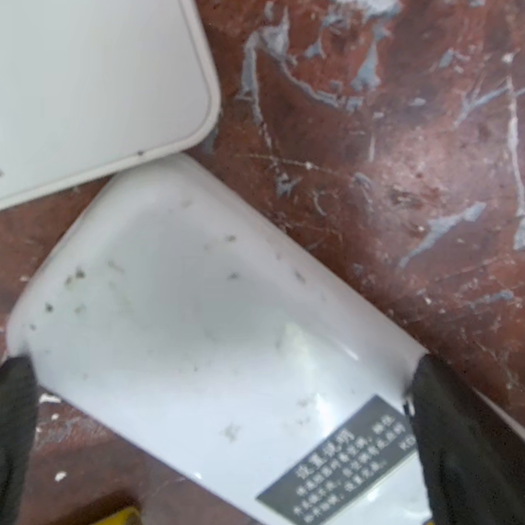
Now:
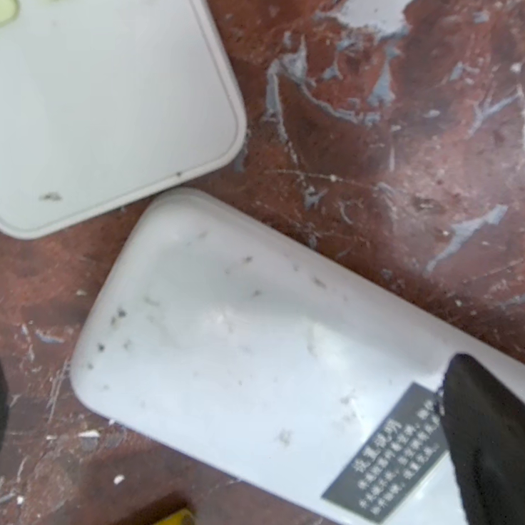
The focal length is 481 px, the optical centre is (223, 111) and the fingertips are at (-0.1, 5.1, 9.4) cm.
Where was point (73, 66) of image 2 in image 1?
[21, 21]
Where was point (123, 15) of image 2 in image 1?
out of view
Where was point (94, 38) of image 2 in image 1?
out of view
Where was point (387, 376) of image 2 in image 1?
[350, 385]
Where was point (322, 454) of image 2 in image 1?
[267, 455]
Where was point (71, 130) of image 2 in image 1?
[17, 96]
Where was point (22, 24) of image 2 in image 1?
out of view
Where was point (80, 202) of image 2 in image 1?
[25, 179]
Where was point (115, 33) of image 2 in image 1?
out of view
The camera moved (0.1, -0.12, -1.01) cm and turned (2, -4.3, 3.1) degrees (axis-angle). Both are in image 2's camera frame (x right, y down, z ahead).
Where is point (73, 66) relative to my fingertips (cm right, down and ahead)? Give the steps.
Same point in image 1: (21, 21)
Lens distortion: small, but non-square pixels can throw off triangulation
Depth by eye ≈ 8.7 cm
Right of the camera = (x - centre x) · depth / focal length = (73 - 223) · 8.7 / 481 = -2.7 cm
Down from the camera = (y - centre y) · depth / focal length = (66 - 111) · 8.7 / 481 = -0.8 cm
From the fingertips = (right, down, depth) - fingertips = (-2.7, -0.8, 8.7) - (-0.1, 5.1, 9.4) = (-2.6, -5.9, -0.7) cm
Would closing now pinch that exact spot? no
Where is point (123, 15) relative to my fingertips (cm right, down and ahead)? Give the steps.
Same point in image 1: out of view, so can't triangulate
Depth by eye ≈ 8.3 cm
Right of the camera = (x - centre x) · depth / focal length = (123 - 223) · 8.3 / 481 = -1.7 cm
Down from the camera = (y - centre y) · depth / focal length = (15 - 111) · 8.3 / 481 = -1.7 cm
From the fingertips = (right, down, depth) - fingertips = (-1.7, -1.7, 8.3) - (-0.1, 5.1, 9.4) = (-1.6, -6.8, -1.1) cm
Would closing now pinch that exact spot? no
